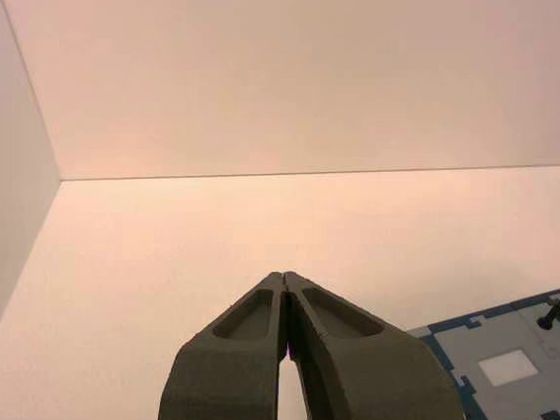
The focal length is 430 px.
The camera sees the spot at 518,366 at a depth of 0.40 m.
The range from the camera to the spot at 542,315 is 0.44 m.
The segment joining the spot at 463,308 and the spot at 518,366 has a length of 0.14 m.
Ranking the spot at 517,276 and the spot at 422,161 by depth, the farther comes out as the spot at 422,161.
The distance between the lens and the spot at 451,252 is 0.61 m.
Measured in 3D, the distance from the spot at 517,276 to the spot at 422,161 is 0.25 m.
